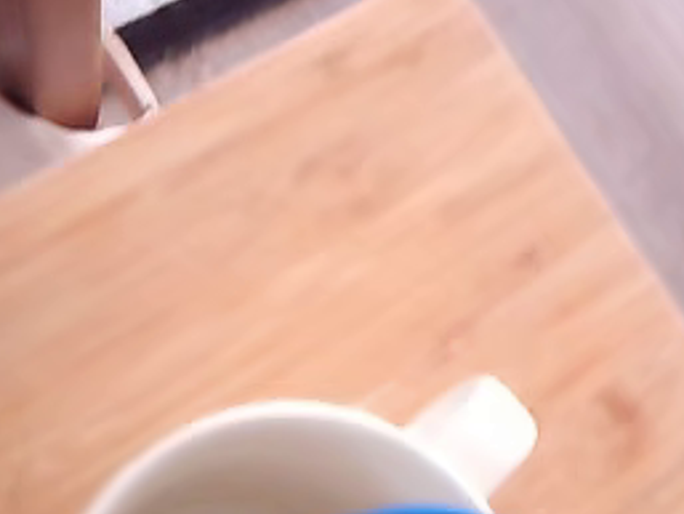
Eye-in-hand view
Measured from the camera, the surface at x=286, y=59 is 30.2 cm away.
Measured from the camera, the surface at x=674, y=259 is 128.7 cm away.
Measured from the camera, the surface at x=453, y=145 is 31.0 cm away.
